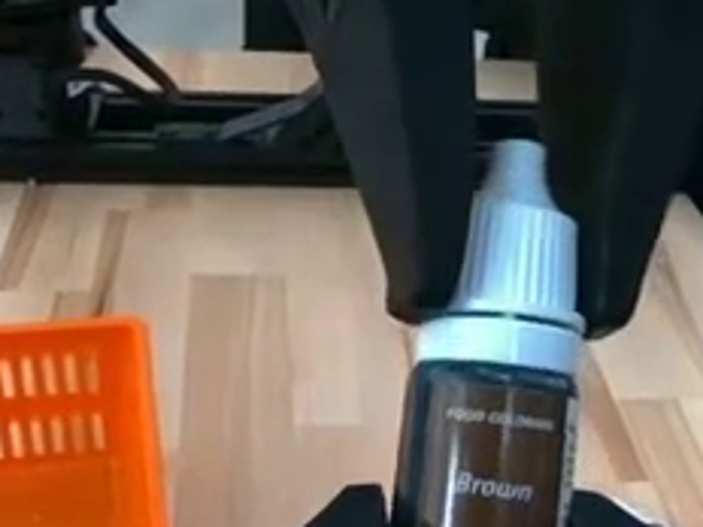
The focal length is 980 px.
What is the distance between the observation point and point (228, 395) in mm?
392

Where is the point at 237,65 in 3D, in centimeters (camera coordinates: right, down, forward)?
(-7.3, -12.7, 65.5)

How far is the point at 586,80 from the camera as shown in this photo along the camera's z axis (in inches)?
4.39

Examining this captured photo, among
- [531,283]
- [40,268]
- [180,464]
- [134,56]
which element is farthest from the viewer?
[134,56]

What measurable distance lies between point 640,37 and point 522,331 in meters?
0.034

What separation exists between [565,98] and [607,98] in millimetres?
11

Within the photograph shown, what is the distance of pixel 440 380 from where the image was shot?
0.096 m

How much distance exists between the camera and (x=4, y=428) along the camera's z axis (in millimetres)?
340

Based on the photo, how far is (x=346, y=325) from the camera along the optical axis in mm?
434

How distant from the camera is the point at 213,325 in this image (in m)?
0.428

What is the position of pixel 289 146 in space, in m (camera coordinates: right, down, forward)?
(-0.032, -0.060, 0.525)

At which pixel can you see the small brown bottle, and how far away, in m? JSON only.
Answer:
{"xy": [486, 452], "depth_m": 0.093}

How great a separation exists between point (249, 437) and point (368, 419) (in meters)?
0.047

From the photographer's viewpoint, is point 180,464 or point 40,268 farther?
point 40,268

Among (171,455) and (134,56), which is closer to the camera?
(171,455)

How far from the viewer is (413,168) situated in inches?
3.82

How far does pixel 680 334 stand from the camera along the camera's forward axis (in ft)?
1.462
